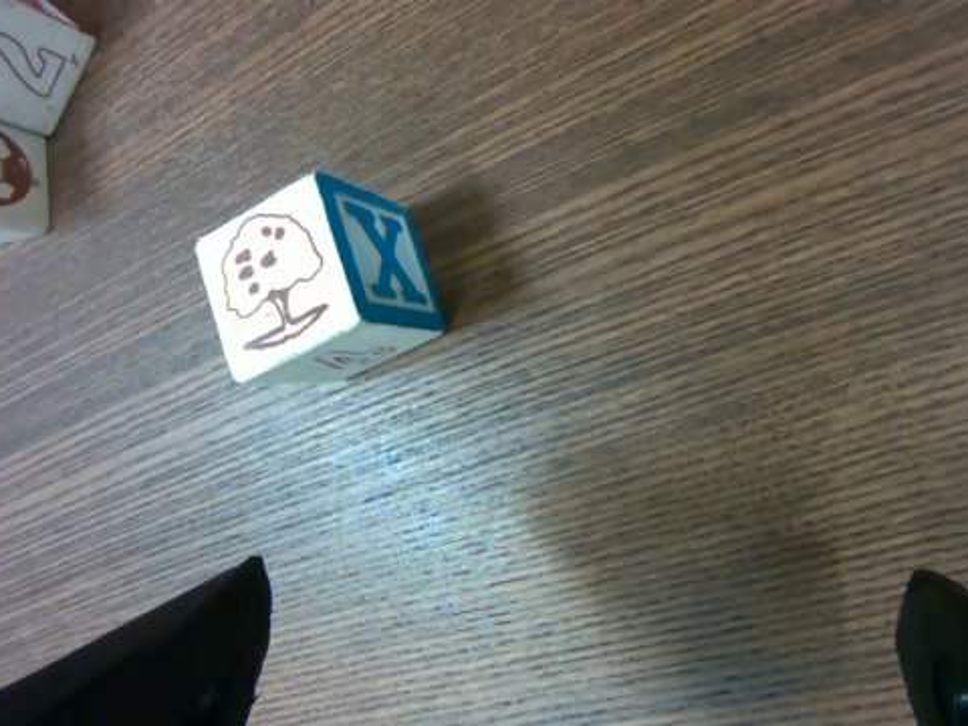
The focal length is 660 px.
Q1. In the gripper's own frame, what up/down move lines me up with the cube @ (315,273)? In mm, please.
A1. 37 mm up

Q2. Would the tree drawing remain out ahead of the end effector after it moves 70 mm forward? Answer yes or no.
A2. no

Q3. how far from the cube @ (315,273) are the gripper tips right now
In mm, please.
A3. approximately 72 mm

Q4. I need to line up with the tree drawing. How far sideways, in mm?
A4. 57 mm left

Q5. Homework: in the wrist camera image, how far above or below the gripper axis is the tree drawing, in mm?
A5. 39 mm up

